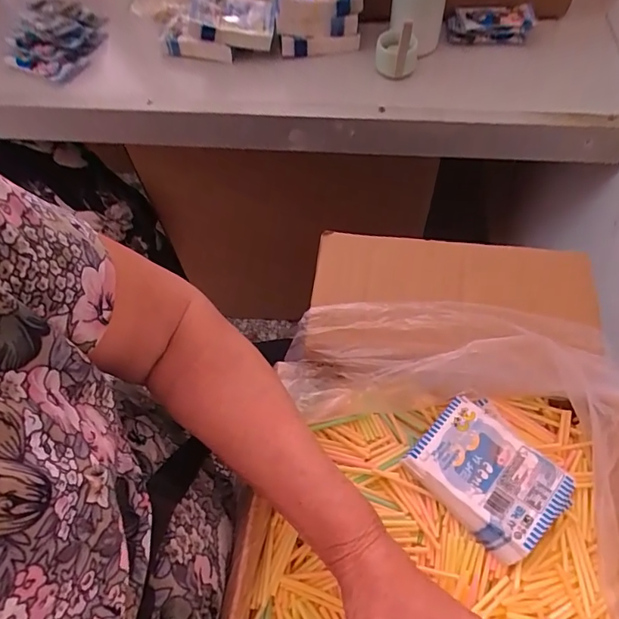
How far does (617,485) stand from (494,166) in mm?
422

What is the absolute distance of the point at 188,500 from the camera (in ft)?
1.050

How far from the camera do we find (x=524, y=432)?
372mm

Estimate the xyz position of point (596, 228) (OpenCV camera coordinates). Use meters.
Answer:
(0.427, -0.119, 0.688)

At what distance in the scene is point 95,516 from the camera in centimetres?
22.7

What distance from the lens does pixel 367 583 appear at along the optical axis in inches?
9.87

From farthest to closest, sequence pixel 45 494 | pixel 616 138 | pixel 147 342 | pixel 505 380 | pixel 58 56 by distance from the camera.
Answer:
pixel 58 56 → pixel 616 138 → pixel 505 380 → pixel 147 342 → pixel 45 494

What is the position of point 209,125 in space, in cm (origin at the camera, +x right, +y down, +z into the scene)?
(-12.3, -22.8, 60.4)

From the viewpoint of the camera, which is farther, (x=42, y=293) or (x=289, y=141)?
(x=289, y=141)

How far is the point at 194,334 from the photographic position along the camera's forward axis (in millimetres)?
312

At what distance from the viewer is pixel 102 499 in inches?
9.15

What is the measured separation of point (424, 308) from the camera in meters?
0.385

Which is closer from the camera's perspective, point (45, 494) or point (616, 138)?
point (45, 494)

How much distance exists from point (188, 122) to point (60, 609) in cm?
53.7

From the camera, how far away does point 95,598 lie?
0.226 meters

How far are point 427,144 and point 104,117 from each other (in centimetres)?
39.6

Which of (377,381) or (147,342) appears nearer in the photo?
(147,342)

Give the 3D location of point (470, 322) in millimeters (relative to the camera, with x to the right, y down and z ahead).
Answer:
(131, 11, 374)

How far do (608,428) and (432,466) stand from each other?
0.122 m

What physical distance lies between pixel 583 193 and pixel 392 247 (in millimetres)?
361

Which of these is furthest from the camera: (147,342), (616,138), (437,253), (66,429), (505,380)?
(616,138)

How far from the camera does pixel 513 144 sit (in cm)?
55.6

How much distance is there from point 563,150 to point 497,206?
5.37 inches
